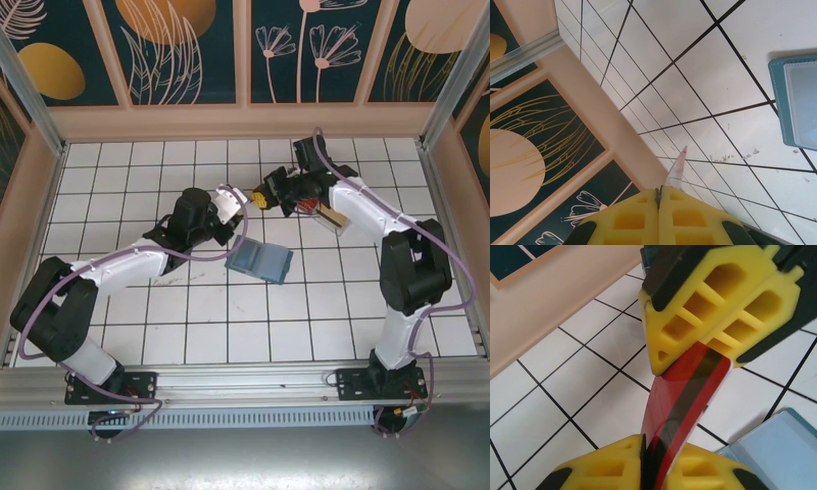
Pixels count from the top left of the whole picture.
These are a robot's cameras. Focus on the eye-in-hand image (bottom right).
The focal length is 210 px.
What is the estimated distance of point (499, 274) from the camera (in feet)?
1.149

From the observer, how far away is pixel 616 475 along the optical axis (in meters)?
0.069

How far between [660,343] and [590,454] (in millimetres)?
48

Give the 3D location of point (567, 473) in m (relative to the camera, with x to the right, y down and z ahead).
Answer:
(-0.025, 0.030, 0.060)

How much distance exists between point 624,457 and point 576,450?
0.226 metres

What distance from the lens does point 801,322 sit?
0.075 m

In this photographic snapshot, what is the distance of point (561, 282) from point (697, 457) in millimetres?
456

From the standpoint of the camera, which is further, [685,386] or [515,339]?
[515,339]

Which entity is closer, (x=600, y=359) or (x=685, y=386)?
(x=685, y=386)

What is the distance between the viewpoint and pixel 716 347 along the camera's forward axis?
8.6 cm

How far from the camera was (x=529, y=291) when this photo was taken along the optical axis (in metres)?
0.392

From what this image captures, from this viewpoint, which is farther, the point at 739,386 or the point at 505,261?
the point at 505,261

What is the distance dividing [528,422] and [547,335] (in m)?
0.193

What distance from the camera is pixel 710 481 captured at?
5.7 cm

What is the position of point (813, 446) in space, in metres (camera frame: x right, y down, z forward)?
(0.150, 0.074, 0.199)

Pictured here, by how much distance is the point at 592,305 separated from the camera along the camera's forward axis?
17.57 inches

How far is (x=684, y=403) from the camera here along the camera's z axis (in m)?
0.063
